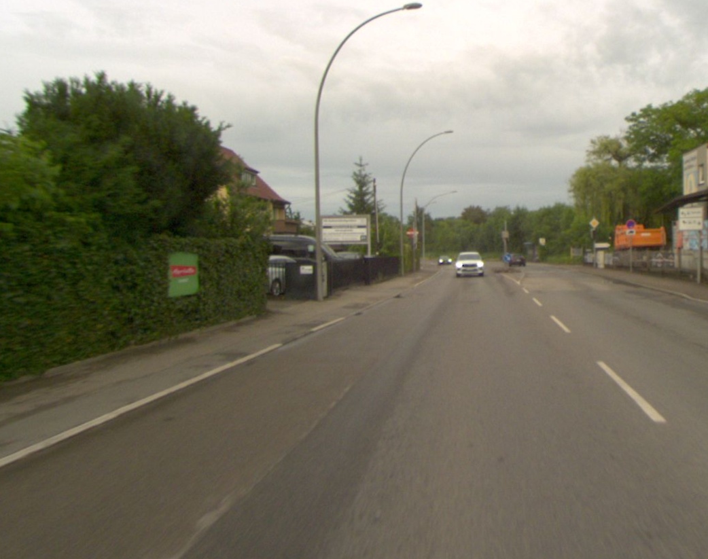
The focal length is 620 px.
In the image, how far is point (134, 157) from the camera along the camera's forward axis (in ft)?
40.5

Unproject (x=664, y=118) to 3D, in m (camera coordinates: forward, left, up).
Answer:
(46.02, -25.25, 13.10)

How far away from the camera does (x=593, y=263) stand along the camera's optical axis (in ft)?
168

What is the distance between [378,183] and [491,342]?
32.0 m

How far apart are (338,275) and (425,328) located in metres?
11.6

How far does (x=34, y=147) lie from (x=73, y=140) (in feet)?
3.71

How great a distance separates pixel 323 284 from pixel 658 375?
1457cm

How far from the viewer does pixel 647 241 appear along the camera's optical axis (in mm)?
40783

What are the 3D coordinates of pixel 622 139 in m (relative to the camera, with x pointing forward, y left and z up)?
(53.05, -24.88, 12.91)

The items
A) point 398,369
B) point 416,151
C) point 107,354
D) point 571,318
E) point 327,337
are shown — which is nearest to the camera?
point 398,369

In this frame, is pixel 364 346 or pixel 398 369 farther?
pixel 364 346

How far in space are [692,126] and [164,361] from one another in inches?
1965

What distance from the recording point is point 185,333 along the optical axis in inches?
508

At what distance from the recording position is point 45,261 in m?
8.98

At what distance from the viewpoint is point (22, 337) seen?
28.3 feet

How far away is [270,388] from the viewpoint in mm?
8536

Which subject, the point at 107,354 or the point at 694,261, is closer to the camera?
the point at 107,354

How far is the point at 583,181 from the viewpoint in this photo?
51.8 m

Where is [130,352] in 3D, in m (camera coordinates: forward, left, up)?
(11.11, 3.47, -1.18)

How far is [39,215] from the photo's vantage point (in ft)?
29.7

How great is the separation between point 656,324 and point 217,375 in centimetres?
980

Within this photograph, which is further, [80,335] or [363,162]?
[363,162]

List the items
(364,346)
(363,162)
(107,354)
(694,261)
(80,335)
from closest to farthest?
(80,335) → (107,354) → (364,346) → (694,261) → (363,162)
